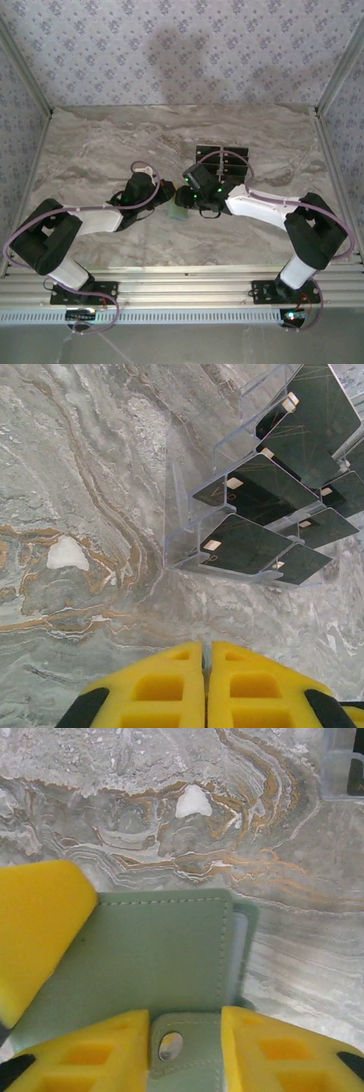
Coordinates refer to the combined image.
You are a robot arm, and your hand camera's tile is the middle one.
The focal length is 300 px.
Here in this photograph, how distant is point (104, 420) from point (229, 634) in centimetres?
17.8

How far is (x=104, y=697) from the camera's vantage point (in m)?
0.061

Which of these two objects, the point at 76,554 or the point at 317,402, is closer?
the point at 76,554

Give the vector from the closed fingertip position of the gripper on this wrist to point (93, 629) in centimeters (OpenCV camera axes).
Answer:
(-5.3, 0.8, 6.5)

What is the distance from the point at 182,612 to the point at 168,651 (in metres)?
0.122

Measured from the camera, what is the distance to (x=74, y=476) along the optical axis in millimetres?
166

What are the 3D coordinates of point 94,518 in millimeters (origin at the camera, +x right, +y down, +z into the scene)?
(-49, -15, 170)

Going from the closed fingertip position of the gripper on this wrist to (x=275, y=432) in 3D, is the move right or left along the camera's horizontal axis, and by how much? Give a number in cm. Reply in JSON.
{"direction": "right", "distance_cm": 4.7}

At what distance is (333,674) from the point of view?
36.4 cm

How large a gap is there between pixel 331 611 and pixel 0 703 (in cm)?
39.7

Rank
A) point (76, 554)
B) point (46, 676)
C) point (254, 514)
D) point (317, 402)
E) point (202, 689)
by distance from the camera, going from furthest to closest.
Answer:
point (254, 514) → point (317, 402) → point (76, 554) → point (46, 676) → point (202, 689)

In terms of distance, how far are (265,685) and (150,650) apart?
0.121 m

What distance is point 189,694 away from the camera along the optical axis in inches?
2.39

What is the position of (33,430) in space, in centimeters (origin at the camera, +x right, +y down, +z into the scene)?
(-7.5, -5.9, 15.5)

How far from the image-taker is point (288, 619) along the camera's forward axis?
307 millimetres

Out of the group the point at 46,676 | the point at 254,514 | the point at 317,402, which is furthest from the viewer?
the point at 254,514

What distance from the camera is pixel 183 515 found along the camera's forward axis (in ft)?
0.731

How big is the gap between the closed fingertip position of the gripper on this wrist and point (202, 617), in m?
0.125

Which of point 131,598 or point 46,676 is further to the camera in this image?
point 131,598

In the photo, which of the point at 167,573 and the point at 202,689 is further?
the point at 167,573

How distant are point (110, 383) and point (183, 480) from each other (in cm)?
8.1

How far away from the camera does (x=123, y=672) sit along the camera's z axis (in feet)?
0.231

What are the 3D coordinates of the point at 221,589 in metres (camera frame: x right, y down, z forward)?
(0.031, 0.035, 0.237)

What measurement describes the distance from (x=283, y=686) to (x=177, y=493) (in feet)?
0.579

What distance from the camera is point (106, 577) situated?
168 millimetres

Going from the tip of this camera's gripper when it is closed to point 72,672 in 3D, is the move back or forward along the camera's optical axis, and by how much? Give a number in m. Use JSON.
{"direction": "forward", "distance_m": 0.053}

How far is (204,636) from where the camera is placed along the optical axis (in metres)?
0.214
